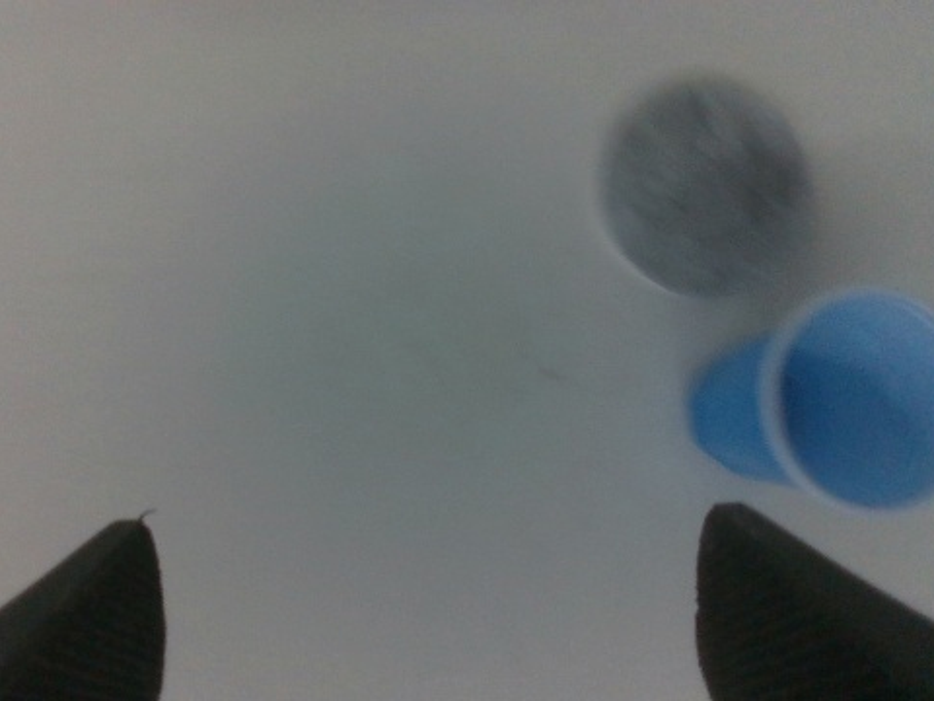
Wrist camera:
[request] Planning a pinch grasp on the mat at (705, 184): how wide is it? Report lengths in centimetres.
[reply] 8.5
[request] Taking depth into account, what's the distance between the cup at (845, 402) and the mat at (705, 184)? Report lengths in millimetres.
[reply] 95
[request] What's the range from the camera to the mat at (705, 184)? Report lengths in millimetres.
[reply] 336
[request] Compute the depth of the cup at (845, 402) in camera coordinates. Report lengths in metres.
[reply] 0.302
